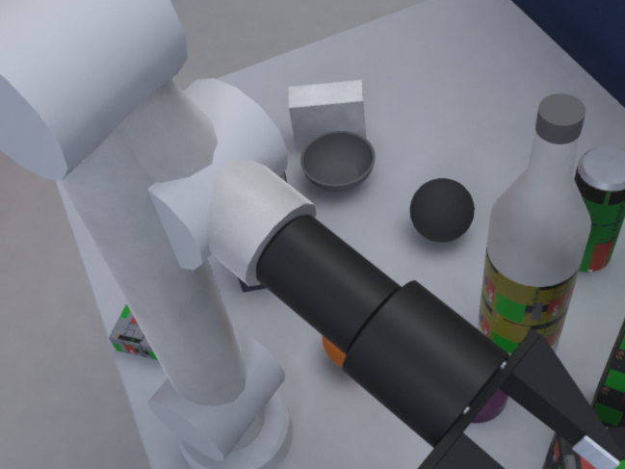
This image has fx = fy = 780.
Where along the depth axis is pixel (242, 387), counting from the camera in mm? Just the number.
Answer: 606
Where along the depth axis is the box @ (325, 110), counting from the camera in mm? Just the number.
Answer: 871
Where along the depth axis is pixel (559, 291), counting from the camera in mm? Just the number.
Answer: 609
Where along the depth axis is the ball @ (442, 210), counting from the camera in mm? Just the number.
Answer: 772
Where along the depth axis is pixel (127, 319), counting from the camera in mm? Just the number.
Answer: 773
